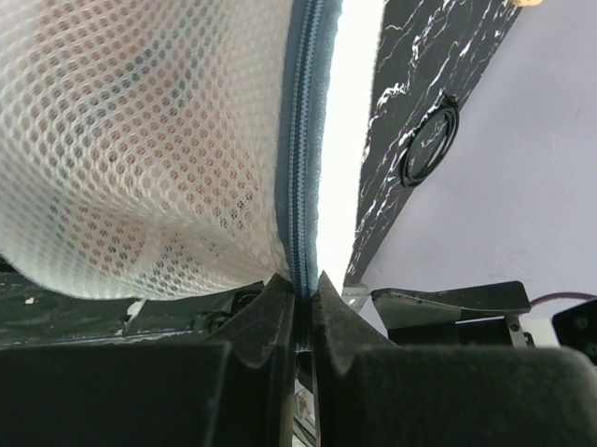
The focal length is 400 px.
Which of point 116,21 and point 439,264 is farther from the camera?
point 439,264

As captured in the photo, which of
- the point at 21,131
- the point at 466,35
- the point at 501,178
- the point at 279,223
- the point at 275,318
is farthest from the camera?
the point at 501,178

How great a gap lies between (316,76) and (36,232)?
0.129 metres

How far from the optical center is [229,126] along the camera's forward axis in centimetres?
15.1

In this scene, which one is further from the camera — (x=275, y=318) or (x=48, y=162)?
(x=48, y=162)

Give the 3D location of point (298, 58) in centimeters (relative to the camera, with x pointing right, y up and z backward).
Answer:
(0.0, 4.1, -10.0)

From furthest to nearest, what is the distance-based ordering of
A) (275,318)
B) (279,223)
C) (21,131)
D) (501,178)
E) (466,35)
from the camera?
(501,178) > (466,35) > (21,131) > (279,223) > (275,318)

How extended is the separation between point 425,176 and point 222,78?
0.606m

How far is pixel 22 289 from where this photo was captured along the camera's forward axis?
283 millimetres

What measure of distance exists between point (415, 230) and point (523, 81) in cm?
31.9

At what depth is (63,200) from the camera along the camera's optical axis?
0.524ft

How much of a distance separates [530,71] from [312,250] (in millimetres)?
748

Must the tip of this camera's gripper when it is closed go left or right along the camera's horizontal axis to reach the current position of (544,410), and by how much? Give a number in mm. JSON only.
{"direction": "right", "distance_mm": 17}

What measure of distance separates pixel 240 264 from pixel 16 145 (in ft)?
0.312

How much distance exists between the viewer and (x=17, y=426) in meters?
0.030

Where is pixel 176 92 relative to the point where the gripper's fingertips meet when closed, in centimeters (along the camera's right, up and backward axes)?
(-5.0, 7.2, -1.4)

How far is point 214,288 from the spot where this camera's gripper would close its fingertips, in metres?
0.042

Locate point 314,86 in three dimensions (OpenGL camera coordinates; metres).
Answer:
(0.004, 0.035, -0.102)

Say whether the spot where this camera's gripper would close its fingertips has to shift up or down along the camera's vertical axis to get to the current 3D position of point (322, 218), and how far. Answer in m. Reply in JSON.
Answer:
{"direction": "up", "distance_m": 0.021}

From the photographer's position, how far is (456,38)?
0.548 m

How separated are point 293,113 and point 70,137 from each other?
104 mm

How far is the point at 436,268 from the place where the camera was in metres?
0.719

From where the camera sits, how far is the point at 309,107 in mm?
103

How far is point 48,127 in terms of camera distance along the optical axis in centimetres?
15.6

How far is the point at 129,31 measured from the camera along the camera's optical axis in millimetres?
166

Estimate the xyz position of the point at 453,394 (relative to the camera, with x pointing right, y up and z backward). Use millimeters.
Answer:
(12, -13, -31)

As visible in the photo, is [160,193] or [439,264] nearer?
[160,193]
